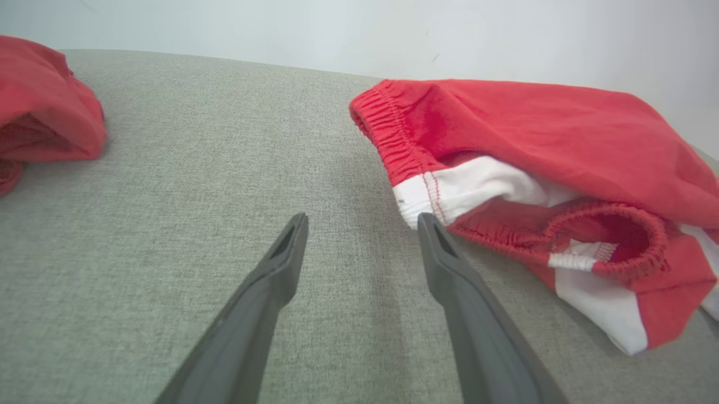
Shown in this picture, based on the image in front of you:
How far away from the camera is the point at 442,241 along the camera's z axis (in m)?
0.093

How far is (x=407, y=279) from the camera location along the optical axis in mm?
143

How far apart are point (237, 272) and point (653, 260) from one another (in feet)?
0.597

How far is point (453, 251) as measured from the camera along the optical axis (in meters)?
0.087

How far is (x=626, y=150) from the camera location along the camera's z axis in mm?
139

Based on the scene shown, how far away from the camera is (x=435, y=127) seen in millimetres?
130

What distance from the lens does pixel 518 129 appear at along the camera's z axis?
5.75 inches

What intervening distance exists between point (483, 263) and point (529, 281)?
2.9 centimetres

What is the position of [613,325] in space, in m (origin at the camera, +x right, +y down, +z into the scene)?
(0.130, 0.056, 0.133)

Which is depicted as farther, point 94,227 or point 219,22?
point 219,22

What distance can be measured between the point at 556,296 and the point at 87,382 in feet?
0.737

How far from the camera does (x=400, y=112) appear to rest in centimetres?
12.7

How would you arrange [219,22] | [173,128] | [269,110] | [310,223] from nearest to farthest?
[310,223] < [173,128] < [269,110] < [219,22]

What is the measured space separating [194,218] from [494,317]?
146 millimetres

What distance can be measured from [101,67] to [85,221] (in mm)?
216

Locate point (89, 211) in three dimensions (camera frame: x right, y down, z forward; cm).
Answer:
(-14.2, -0.2, 13.5)

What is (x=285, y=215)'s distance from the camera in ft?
0.508

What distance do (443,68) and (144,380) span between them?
62.8cm

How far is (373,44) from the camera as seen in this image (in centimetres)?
50.2

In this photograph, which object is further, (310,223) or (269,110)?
(269,110)

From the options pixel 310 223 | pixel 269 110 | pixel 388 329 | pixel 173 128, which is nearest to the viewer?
pixel 388 329

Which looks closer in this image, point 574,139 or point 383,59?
point 574,139

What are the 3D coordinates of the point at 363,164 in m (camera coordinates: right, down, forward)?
(0.001, -0.037, 0.197)
